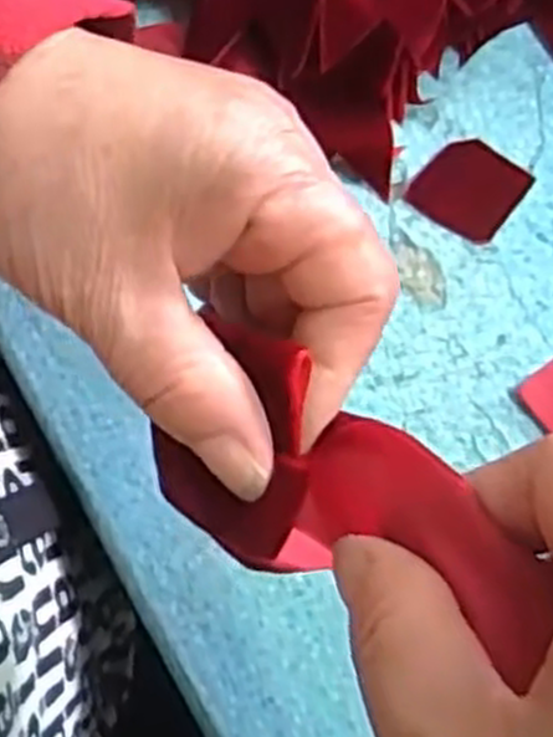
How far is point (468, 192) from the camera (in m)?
0.354
